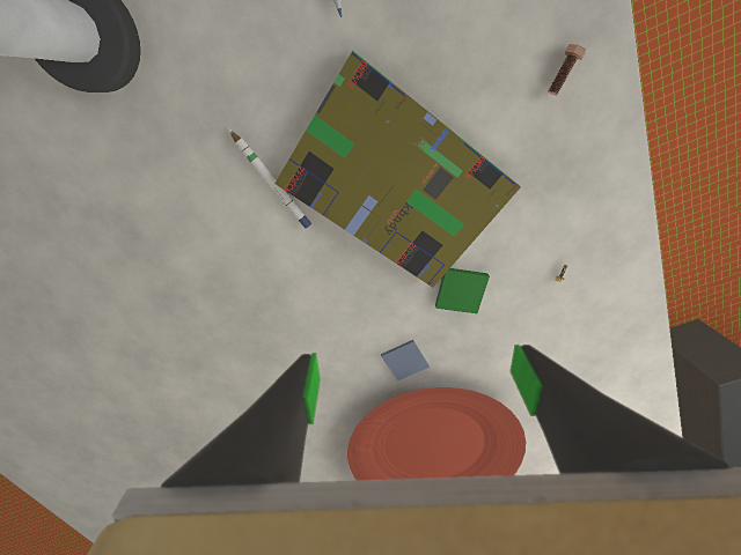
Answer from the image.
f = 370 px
what sideways move puts the gripper in line with the bolt at 566,67? Tell me briefly.
Answer:
It's 16.1 cm right.
what sideways move puts the gripper in line with the tile at 462,290? Tell me briefly.
Answer:
It's 9.3 cm right.
what sideways move puts the gripper in line with the pen at 270,179? Tell me briefly.
Answer:
It's 11.4 cm left.
what sideways move puts the gripper in line with point 650,250? Tell me briefly.
Answer:
It's 30.1 cm right.
